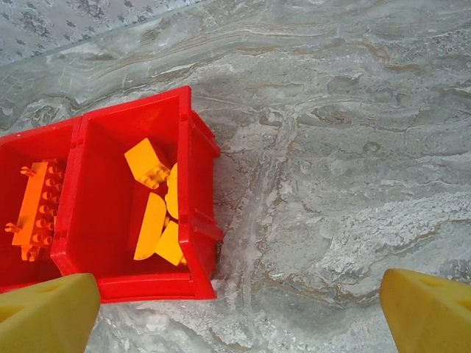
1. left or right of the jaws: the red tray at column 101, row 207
Left.
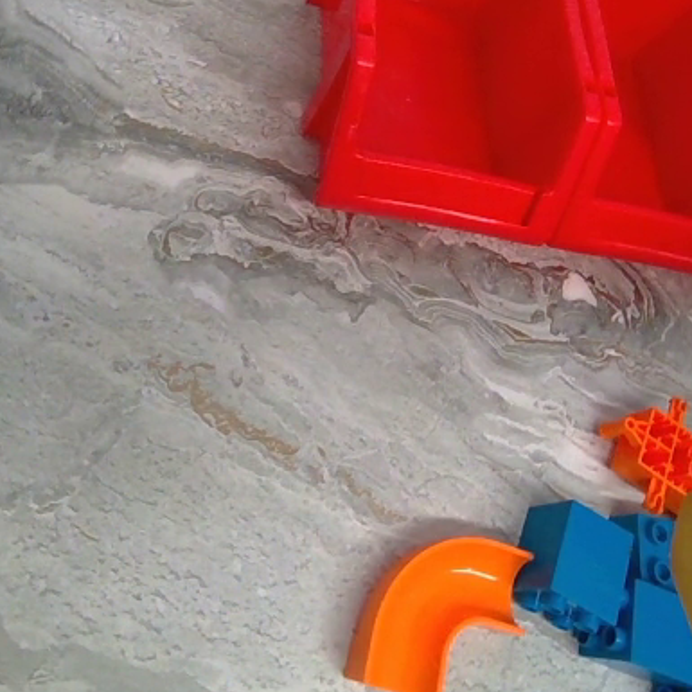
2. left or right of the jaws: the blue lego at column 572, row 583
Right.
